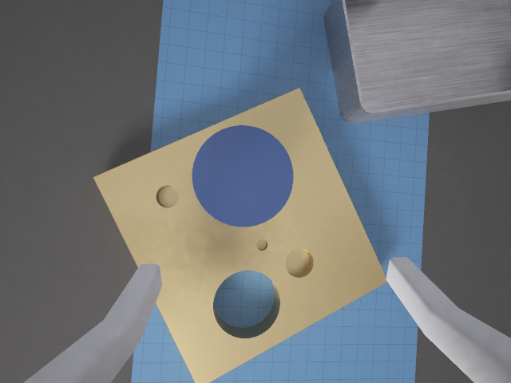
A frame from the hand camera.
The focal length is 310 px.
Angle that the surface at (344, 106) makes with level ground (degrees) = 90
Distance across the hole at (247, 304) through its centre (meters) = 0.047
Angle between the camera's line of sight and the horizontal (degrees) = 81
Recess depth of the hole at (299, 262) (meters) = 0.010
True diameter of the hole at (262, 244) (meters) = 0.008
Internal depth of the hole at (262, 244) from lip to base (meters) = 0.005
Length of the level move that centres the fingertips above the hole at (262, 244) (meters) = 0.013
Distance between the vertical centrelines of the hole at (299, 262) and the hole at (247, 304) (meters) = 0.047
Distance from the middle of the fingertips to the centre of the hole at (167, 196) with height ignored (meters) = 0.060
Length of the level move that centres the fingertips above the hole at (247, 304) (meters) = 0.046
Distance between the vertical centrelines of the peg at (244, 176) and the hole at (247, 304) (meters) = 0.086
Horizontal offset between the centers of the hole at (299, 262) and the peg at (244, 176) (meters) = 0.075
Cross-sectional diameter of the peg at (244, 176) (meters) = 0.050
